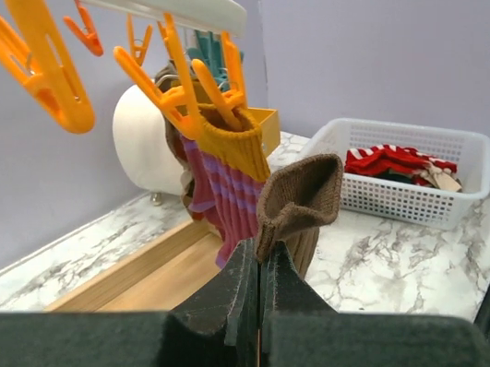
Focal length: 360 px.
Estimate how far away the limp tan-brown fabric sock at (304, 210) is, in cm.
14.0
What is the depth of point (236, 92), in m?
0.244
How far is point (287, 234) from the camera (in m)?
0.128
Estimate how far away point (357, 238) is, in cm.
67.1
